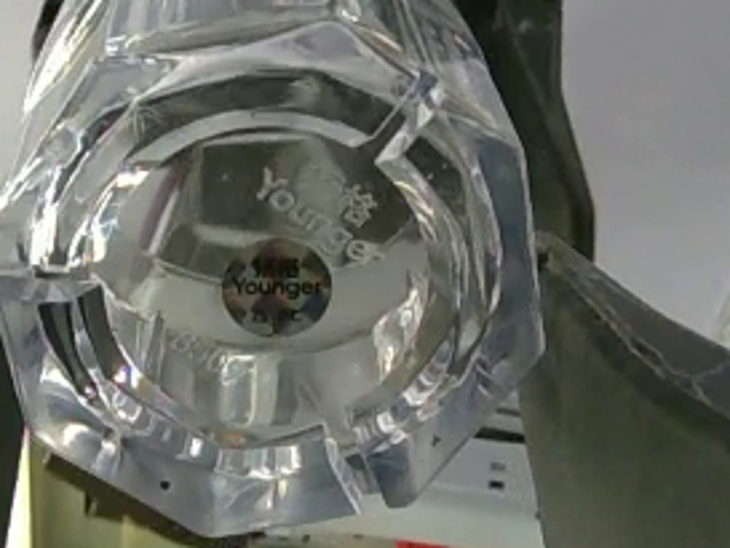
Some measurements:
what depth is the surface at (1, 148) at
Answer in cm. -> Maybe 87.5 centimetres.
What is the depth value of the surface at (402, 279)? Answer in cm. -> 12.1 centimetres or so.
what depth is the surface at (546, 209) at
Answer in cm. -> 19.1 centimetres.
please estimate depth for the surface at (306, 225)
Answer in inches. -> Approximately 4.6 inches.
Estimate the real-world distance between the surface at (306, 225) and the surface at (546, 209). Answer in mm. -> About 84 millimetres apart.
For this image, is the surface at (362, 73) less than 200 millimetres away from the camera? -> Yes
